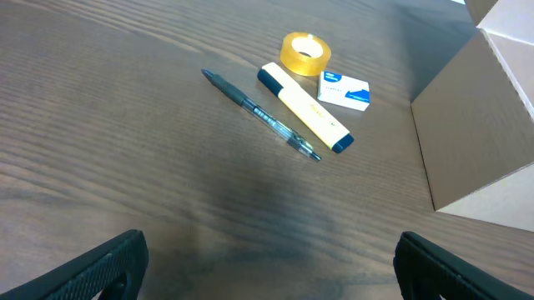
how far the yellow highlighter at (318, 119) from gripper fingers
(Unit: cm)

17.5

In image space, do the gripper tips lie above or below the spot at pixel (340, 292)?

above

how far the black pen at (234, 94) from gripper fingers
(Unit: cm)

18.4

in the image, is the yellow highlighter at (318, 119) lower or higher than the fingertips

higher

